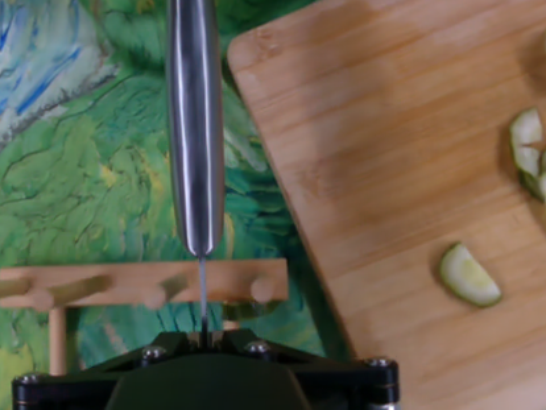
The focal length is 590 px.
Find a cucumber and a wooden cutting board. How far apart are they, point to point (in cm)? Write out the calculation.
Cucumber: pixel (464, 277), depth ~ 30.3 cm
Wooden cutting board: pixel (388, 78), depth ~ 31.8 cm
Offset in the image plane ~ 10.9 cm
Depth offset = 31.8 - 30.3 = 1.5 cm
Straight-line distance = sqrt(offset in the image plane**2 + depth offset**2) = sqrt(10.9**2 + 1.5**2) = 11.0 cm
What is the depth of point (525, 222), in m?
0.306
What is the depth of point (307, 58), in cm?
32.3
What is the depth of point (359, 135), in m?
0.317
